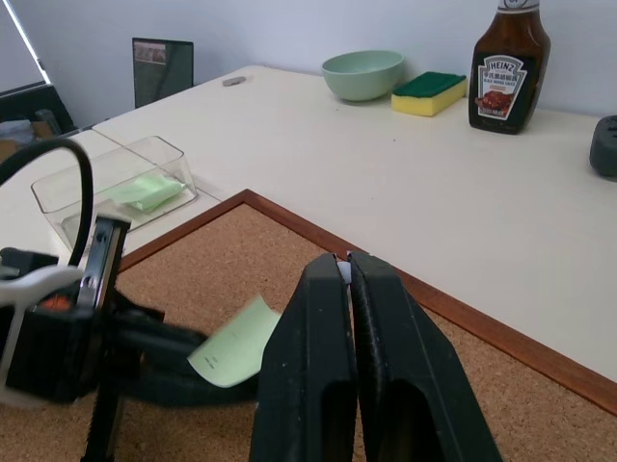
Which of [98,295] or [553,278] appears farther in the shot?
[553,278]

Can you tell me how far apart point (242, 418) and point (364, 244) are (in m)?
0.175

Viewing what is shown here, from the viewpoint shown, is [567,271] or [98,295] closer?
[98,295]

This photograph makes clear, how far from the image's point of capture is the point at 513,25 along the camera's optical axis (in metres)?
0.413

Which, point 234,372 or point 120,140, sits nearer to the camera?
point 234,372

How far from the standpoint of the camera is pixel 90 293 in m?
0.164

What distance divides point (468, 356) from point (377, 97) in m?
0.506

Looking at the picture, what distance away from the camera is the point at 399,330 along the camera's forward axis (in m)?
0.066

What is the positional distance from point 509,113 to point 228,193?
1.149 feet

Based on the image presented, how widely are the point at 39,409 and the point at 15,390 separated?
107 mm

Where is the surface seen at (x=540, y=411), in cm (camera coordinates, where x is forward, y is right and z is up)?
(19.2, 12.1, -9.3)

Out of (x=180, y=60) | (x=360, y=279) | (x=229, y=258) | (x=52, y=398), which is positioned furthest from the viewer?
(x=180, y=60)

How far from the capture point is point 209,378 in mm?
151

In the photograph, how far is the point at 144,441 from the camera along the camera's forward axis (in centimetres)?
20.7

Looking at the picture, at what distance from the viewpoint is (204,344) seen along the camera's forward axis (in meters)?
0.164

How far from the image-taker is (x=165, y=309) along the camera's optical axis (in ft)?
0.941

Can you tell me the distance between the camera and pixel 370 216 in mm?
363

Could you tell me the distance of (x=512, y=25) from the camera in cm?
41.3

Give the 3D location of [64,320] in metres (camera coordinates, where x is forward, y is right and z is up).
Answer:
(0.151, -0.099, -0.036)

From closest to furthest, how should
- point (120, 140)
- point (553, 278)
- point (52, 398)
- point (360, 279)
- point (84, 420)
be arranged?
point (360, 279)
point (52, 398)
point (84, 420)
point (553, 278)
point (120, 140)

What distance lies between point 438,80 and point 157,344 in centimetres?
56.9

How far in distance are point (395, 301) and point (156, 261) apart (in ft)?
1.004

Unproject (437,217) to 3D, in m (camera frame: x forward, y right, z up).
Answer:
(0.349, 0.122, 0.013)
